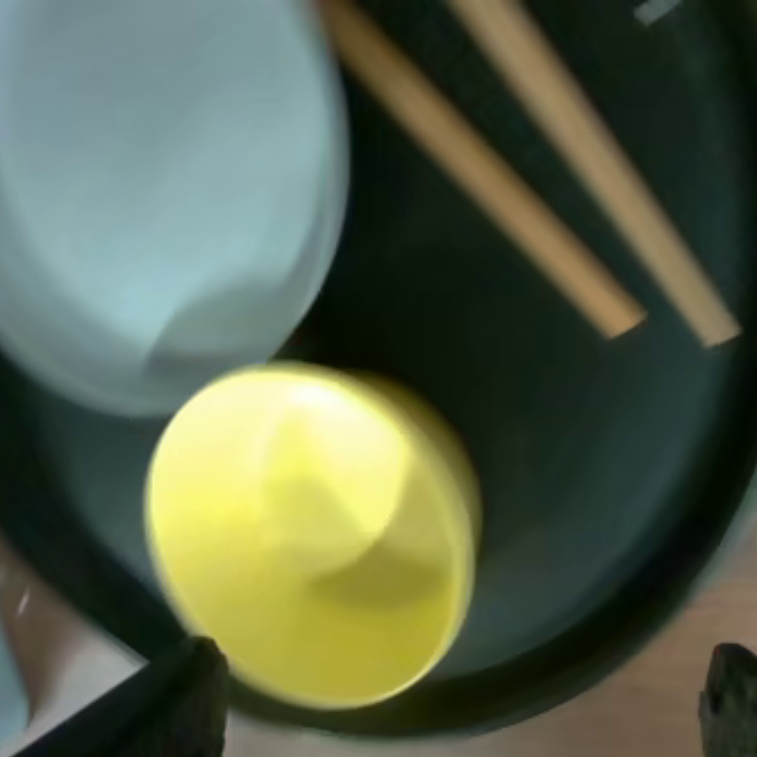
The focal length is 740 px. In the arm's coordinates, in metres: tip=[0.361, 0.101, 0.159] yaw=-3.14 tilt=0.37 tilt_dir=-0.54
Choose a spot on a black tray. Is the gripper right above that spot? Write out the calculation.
Black tray: pixel (614, 430)
Spot straight below the gripper: (616, 403)
Error right in the picture ≈ 0.000 m
Error up in the picture ≈ -0.010 m
Picture right, in the arm's axes = (cos(yaw), sin(yaw)) = (cos(-3.14), sin(-3.14)) = (-1.000, -0.002)
Picture up, in the arm's axes = (-sin(yaw), cos(yaw)) = (0.002, -1.000)
Move = error right × picture right + error up × picture up = 0.000 × (-1.000, -0.002) + (-0.010) × (0.002, -1.000) = (0.000, 0.010) m
New position = tip + move = (0.361, 0.101) + (0.000, 0.010) = (0.361, 0.111) m
Length of the move = √(0.000² + 0.010²) = 0.010 m
Lined up (within 0.02 m)? 0.010 < 0.02, so yes
